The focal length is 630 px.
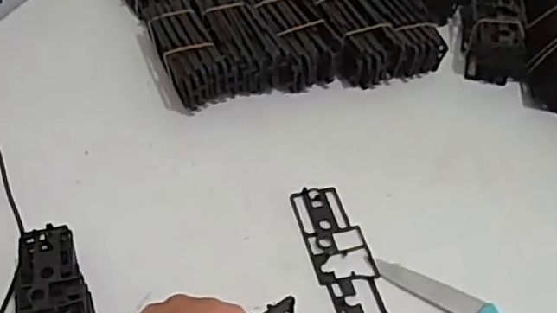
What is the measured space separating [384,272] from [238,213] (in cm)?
12.1

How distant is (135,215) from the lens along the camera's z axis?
1.630 ft

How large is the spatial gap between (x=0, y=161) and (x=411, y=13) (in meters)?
0.412

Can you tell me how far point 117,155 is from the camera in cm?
54.3

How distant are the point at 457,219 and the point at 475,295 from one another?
0.073 m

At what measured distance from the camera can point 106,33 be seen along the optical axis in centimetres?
66.3

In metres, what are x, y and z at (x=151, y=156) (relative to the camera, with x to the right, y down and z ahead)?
(-0.111, 0.000, 0.543)

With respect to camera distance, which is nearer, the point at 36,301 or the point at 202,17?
the point at 36,301

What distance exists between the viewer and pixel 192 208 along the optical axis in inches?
20.00

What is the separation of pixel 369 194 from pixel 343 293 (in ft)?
0.328

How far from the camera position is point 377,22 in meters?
0.624

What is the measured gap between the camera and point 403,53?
0.606 meters

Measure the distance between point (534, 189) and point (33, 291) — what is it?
0.409m

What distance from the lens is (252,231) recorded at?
0.498 metres

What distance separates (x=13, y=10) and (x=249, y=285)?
16.74 inches

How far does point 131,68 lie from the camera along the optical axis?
0.626 m

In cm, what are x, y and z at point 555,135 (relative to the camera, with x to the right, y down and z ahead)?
(24.6, -1.9, 60.3)

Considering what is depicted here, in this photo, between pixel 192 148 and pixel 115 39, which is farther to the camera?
pixel 115 39

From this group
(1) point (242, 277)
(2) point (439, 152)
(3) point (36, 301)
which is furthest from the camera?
(2) point (439, 152)

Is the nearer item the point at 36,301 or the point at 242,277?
the point at 36,301

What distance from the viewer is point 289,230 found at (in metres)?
0.500

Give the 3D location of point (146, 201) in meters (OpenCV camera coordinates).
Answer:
(-0.109, 0.036, 0.509)

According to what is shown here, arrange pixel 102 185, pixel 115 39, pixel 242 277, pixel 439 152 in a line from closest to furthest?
pixel 242 277 → pixel 102 185 → pixel 439 152 → pixel 115 39
